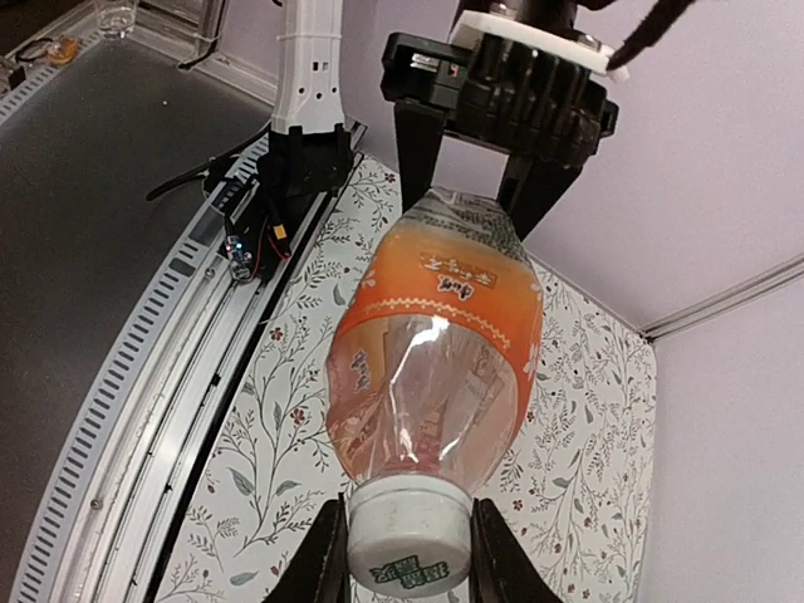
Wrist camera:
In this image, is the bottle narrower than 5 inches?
Yes
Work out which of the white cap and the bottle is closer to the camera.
white cap
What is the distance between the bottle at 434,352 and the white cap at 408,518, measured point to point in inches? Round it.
2
